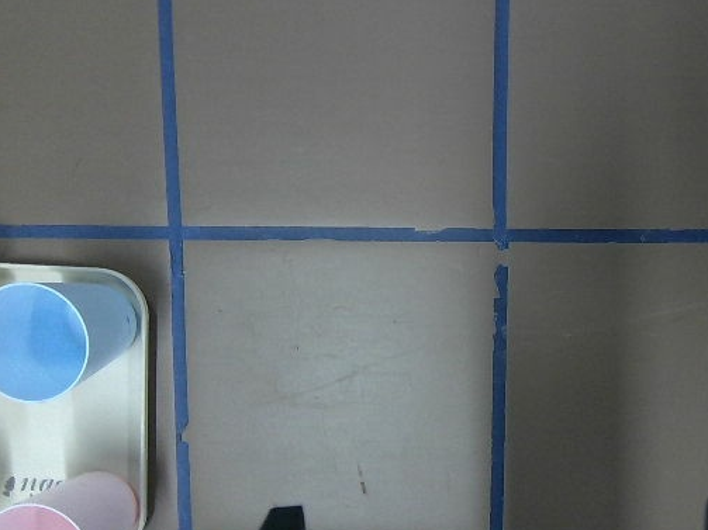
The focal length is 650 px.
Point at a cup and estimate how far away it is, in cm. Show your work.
Location: (61, 329)
Edges: (67, 283), (67, 390)
Size in pixels = 390 − 283 = 107 px
Real size ≈ 7.1 cm
Distance = focal length × real size / size in pixels = 650 × 7.1 / 107 = 43.1 cm
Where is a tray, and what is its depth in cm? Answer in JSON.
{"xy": [92, 428], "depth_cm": 49.9}
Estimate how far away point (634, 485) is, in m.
0.50
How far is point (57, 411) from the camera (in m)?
0.50
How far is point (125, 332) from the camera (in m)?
0.46
